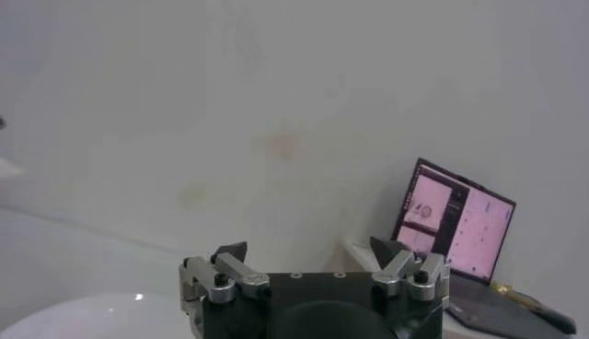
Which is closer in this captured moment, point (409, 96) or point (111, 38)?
point (111, 38)

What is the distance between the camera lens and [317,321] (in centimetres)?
12.7

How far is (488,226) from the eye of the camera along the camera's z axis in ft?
2.68

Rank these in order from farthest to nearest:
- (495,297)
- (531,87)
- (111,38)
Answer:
(531,87)
(495,297)
(111,38)

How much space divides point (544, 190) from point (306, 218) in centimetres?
77.3

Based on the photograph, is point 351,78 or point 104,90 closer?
point 104,90

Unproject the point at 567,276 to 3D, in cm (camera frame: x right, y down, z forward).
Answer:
(90.1, 33.8, 99.9)

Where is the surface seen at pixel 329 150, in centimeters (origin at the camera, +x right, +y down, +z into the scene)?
(8.3, -6.1, 76.0)

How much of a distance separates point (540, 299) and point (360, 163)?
792 mm

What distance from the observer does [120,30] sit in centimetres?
62.3

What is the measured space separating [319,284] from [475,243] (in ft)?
2.65

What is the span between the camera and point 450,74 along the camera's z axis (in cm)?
81.6

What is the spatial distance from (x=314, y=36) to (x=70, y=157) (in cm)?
60.0

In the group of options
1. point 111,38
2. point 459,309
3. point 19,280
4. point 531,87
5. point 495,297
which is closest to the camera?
point 19,280

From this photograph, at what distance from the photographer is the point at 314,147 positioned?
750 mm

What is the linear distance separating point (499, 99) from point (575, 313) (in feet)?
2.61

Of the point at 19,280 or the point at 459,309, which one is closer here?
the point at 19,280

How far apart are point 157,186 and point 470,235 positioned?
795 mm

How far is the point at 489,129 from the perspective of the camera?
0.86m

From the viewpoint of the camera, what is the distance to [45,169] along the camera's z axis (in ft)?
2.03

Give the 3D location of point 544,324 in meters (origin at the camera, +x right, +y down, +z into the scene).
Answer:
(0.540, 0.325, 0.654)

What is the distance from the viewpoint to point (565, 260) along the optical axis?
990 mm

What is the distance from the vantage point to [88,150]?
2.085 ft
